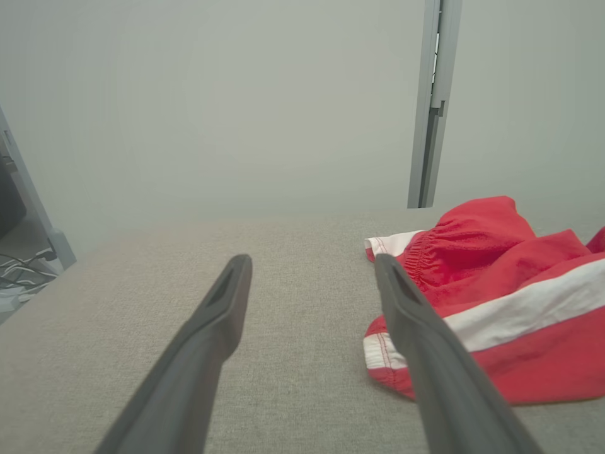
How far is the shorts located at (x=546, y=314) from where the picture was taken? Spell it out. eight inches
I'm wondering how far the point at (x=319, y=99) is from the shorts located at (x=546, y=314). Spell it out. twenty-four inches
Please compute the straight-line distance between the point at (x=539, y=295) and the point at (x=260, y=162). Spell it out. twenty-six inches
Depth to the point at (x=319, y=99), please. Spell it out. twenty-seven inches
If you stretched a string from the point at (x=368, y=69) straight to the point at (x=586, y=28), how long would it be? Spell it out. eighteen inches
Please report the distance between the lens and the point at (x=586, y=28). Spell it out. twenty-four inches
